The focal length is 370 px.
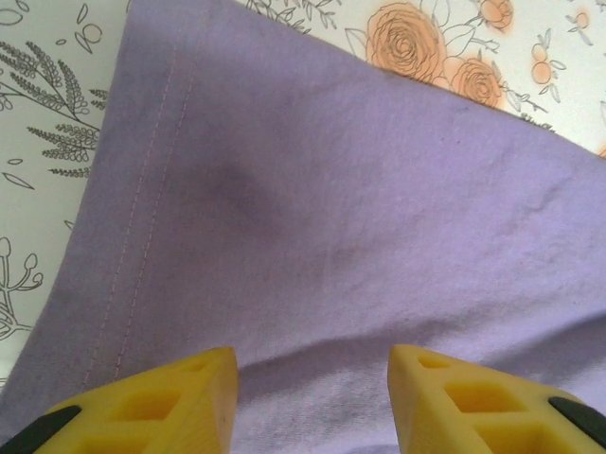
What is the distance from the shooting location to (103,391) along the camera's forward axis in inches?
2.75

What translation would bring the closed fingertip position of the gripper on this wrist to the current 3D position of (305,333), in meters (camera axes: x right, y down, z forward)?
(-0.002, 0.007, 0.049)

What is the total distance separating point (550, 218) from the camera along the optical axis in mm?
184

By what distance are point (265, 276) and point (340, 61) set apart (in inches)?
3.61

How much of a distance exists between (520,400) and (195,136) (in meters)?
0.121

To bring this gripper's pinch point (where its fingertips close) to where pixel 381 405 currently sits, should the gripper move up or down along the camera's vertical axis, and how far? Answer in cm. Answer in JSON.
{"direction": "down", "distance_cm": 3.2}

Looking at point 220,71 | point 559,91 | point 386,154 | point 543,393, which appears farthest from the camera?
point 559,91

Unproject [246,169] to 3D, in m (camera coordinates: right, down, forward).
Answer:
(-0.022, -0.022, 0.138)

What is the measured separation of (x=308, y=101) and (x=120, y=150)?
0.234ft

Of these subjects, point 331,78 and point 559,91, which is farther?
point 559,91

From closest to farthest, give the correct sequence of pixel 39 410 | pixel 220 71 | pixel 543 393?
1. pixel 543 393
2. pixel 39 410
3. pixel 220 71

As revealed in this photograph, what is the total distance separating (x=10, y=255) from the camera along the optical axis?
0.115 meters

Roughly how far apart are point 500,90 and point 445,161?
50 mm

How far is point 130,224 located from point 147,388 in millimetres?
69

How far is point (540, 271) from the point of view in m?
0.183

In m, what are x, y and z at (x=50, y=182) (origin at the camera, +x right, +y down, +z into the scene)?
(-0.083, -0.015, 0.118)

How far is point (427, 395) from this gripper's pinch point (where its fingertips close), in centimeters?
3.4

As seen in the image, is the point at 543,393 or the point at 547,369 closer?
the point at 543,393

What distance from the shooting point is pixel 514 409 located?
64 mm

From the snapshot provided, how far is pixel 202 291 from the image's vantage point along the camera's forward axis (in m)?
0.132

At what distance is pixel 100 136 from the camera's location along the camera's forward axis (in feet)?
0.401

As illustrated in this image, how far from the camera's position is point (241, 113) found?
13.7 centimetres

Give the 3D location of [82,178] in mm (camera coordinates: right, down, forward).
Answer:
(-74, -16, 121)

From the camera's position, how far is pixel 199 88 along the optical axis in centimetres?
13.2

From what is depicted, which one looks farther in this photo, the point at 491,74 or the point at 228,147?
the point at 491,74

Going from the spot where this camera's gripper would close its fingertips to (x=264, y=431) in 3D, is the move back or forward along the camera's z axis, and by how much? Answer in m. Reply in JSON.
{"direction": "forward", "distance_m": 0.030}
